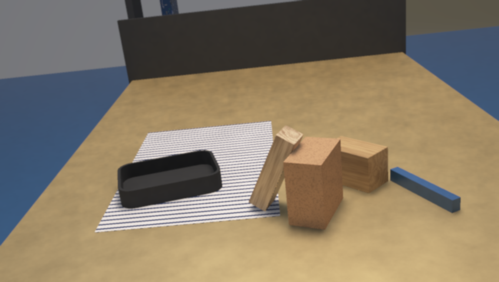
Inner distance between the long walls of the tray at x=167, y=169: 11.9cm
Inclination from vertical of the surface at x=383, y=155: 0 degrees
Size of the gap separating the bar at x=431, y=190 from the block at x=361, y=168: 0.4cm
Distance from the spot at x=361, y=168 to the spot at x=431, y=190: 11.3cm
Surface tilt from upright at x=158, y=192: 0 degrees
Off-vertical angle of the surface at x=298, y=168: 0 degrees
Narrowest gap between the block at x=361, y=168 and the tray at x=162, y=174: 17.9cm
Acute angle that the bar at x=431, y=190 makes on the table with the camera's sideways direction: 65 degrees
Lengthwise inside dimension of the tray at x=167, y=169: 17.0cm
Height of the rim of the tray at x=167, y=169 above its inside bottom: 2.8cm
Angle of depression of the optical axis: 21 degrees
